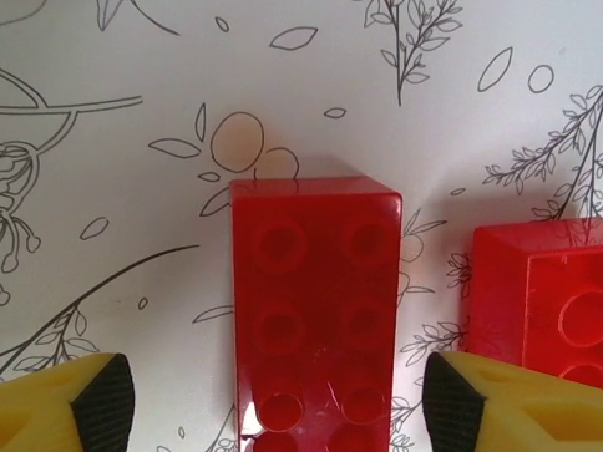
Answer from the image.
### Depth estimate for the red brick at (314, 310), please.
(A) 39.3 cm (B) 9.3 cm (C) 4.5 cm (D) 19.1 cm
B

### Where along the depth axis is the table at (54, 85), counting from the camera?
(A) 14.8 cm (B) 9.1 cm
B

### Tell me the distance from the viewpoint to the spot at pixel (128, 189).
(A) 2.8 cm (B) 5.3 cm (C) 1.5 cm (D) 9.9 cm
D

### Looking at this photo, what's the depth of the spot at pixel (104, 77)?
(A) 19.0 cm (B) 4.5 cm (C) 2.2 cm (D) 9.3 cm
D

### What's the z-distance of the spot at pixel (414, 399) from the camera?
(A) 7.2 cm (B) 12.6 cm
B

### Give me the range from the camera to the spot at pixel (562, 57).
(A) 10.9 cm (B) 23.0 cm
A

